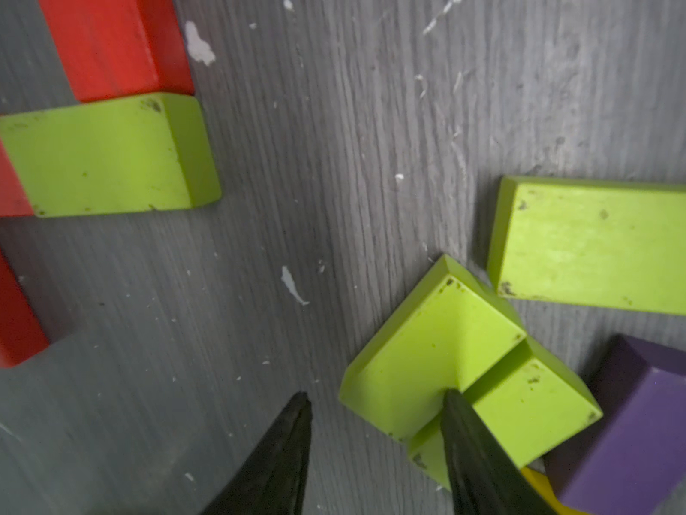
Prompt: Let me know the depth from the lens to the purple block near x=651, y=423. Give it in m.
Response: That's 0.078 meters.

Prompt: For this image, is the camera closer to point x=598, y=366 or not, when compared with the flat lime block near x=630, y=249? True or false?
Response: False

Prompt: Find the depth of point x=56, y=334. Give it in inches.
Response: Its depth is about 5.9 inches.

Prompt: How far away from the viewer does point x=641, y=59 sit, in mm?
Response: It's about 61 millimeters away.

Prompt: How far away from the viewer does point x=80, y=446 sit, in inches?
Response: Maybe 7.1 inches.

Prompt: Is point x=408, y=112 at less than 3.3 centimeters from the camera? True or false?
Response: False

